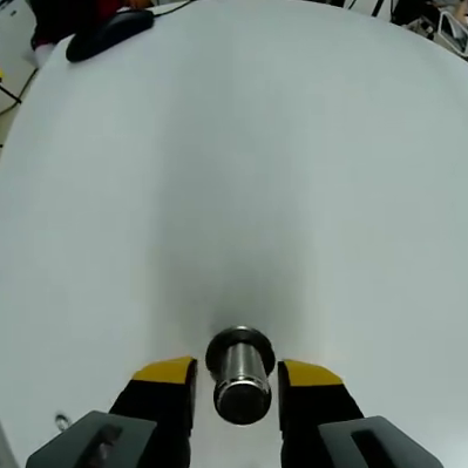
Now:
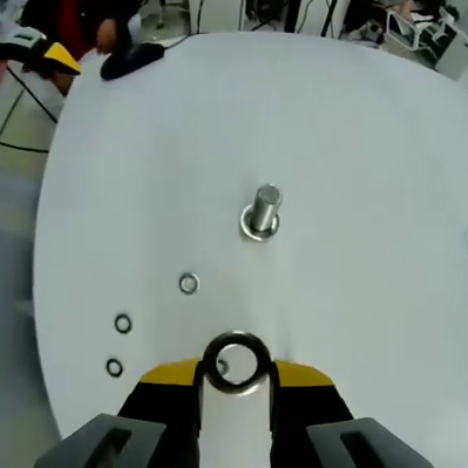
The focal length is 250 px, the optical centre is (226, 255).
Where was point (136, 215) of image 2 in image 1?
[70, 296]
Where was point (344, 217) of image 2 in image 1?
[387, 339]
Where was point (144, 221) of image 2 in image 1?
[79, 309]
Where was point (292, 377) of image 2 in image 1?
on the gripper
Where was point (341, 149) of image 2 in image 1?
[410, 209]
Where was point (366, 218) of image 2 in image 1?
[417, 338]
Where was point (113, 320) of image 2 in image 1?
[55, 416]
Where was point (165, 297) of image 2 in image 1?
hidden
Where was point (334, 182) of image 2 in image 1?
[389, 275]
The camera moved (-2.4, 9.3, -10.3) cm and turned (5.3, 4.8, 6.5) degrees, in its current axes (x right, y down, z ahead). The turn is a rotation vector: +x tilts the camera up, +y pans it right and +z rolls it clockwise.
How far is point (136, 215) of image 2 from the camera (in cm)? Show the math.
Match in image 1: (70, 296)
Lens distortion: too large to triangulate
Depth by eye ≈ 23.4 cm
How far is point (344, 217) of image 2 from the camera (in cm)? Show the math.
Match in image 1: (387, 339)
Lens distortion: too large to triangulate
Depth by eye ≈ 23.4 cm
